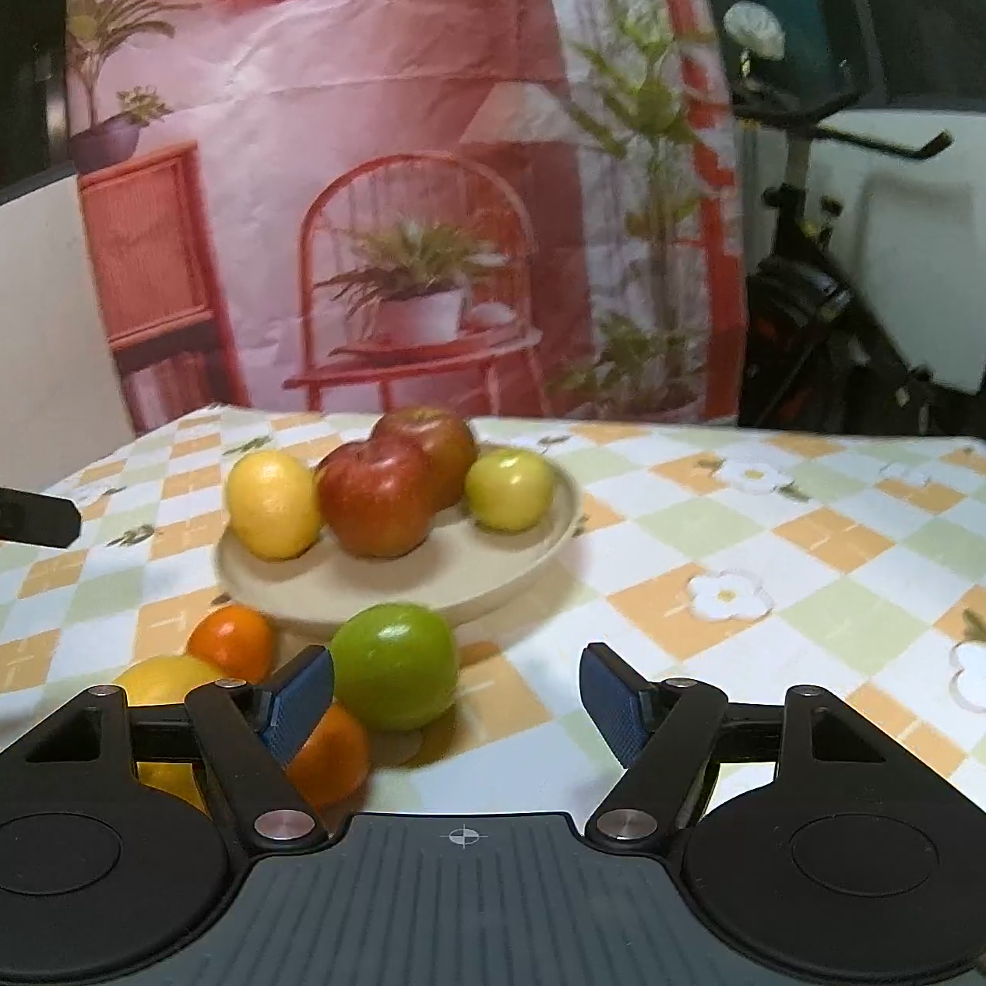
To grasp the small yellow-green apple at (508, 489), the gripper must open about five centimetres.
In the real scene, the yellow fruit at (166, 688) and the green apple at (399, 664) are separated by seven centimetres, point to point.
